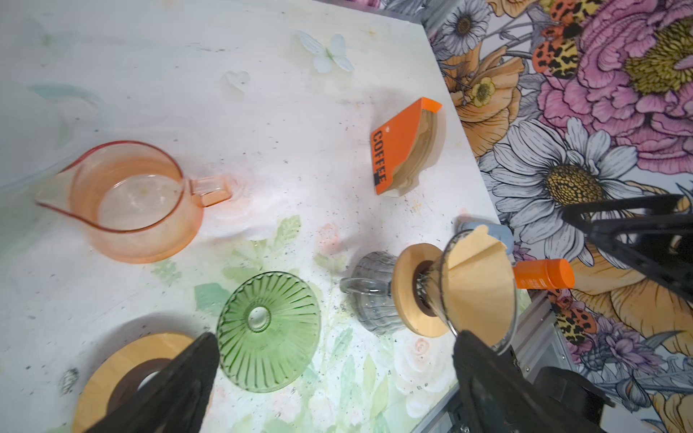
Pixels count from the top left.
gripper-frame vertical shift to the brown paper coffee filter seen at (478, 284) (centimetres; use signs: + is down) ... 9
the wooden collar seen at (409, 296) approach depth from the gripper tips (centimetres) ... 14
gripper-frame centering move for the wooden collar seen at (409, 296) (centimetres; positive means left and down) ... [-8, 12]
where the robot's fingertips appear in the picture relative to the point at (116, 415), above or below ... above
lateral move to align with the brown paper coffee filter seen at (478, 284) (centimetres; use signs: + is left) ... -15
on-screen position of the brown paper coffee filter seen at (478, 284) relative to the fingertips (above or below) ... above
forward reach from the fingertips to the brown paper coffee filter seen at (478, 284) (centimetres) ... 13
